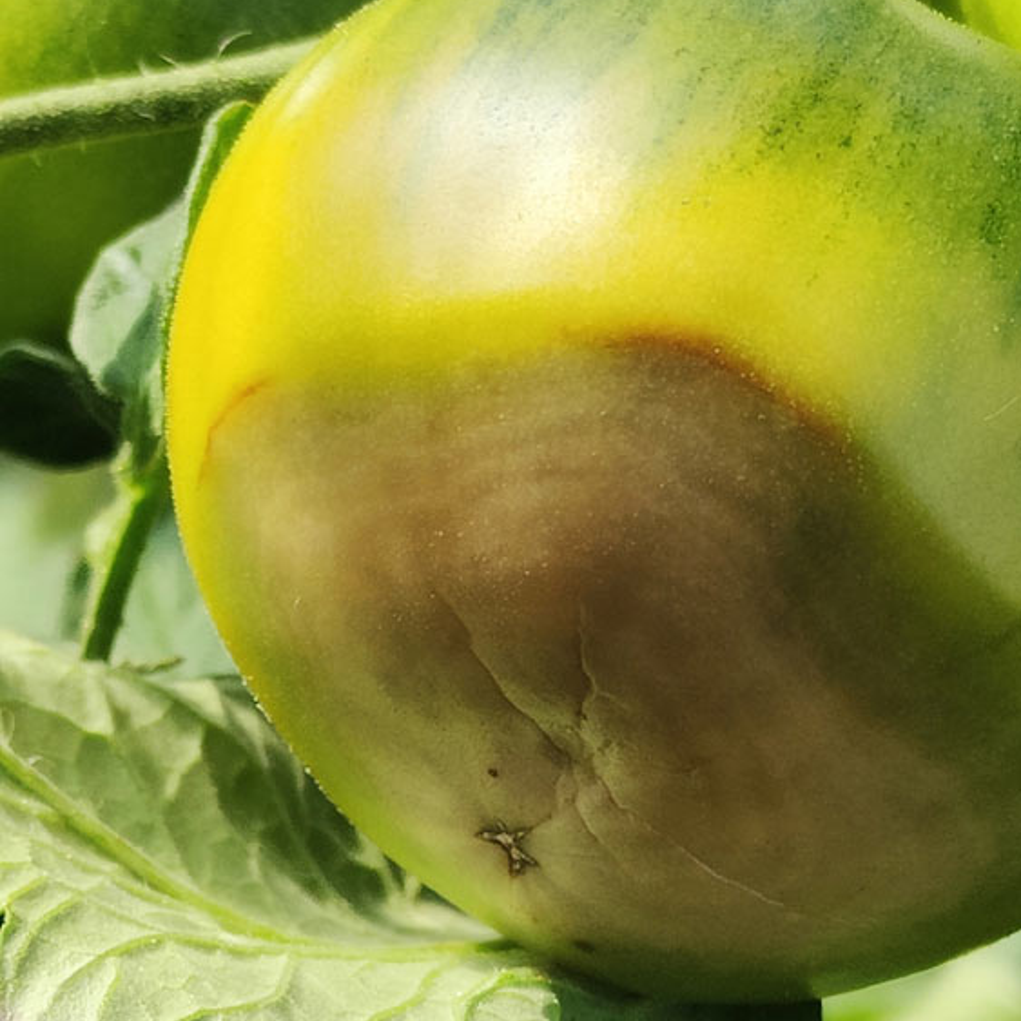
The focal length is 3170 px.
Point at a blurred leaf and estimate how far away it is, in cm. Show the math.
Position in the image: (144, 294)
Edges: (133, 454), (238, 102)
Size in pixels = √((238 − 133)² + (454 − 102)²) = 367 px
True size ≈ 2.8 cm
Depth = focal length × true size ÷ size in pixels = 3170 × 2.8 ÷ 367 = 24.2 cm
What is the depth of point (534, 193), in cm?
17.7
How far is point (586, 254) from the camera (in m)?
0.175
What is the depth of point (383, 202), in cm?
18.1
